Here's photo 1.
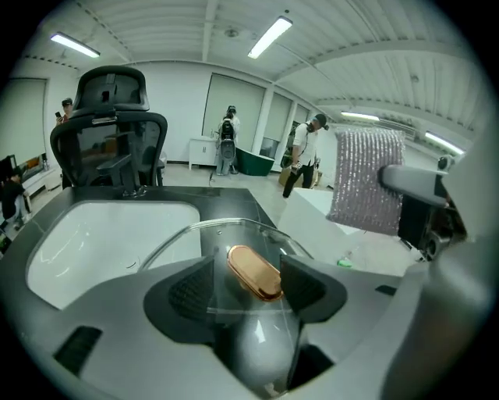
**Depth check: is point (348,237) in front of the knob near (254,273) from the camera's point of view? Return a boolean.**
False

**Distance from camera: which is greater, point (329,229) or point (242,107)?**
Measured from the camera, the farther of point (329,229) and point (242,107) is point (242,107).

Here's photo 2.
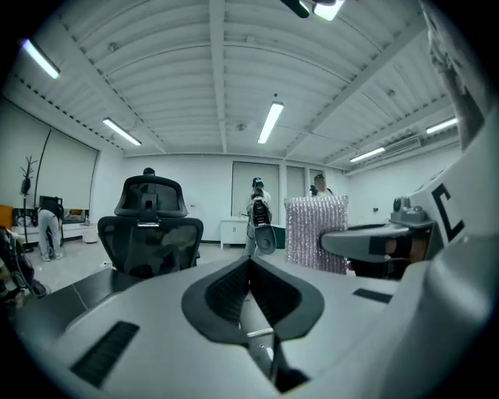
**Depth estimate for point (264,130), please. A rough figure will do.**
From where the picture was taken, point (264,130) is about 2.03 meters away.

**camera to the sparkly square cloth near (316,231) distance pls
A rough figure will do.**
The sparkly square cloth near (316,231) lies at roughly 0.14 meters from the camera.

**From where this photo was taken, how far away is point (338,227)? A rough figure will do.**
By my estimate, point (338,227) is 0.13 meters from the camera.

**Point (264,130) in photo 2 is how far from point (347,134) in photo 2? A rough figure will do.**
As the crow flies, point (347,134) in photo 2 to point (264,130) in photo 2 is 2.19 meters.

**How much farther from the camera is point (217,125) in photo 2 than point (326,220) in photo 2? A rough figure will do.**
The camera's distance to point (217,125) in photo 2 is greater than its distance to point (326,220) in photo 2 by 2.20 meters.

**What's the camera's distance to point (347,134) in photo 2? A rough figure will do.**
The depth of point (347,134) in photo 2 is 2.18 meters.

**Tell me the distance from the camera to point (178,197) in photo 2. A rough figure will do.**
Relative to the camera, point (178,197) in photo 2 sits at a depth of 0.54 meters.

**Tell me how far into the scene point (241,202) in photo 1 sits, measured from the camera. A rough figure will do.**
The z-distance from the camera to point (241,202) in photo 1 is 0.36 meters.

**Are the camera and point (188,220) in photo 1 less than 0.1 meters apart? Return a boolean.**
False

